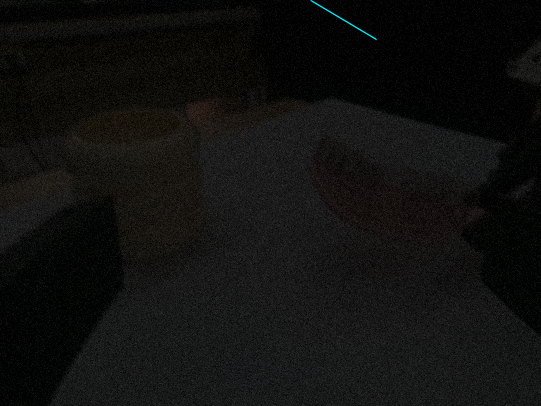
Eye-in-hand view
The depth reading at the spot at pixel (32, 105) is 1338 millimeters.
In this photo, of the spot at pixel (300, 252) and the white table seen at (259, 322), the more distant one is the spot at pixel (300, 252).
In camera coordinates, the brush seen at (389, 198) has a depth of 273 millimeters.
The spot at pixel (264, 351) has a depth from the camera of 231 millimeters.
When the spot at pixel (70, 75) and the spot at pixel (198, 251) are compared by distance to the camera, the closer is the spot at pixel (198, 251).
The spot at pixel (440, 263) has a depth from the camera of 304 millimeters.
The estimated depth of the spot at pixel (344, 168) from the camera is 271 millimeters.
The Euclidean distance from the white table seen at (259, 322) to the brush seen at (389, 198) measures 129 millimeters.
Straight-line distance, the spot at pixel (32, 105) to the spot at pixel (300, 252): 1431 millimeters.
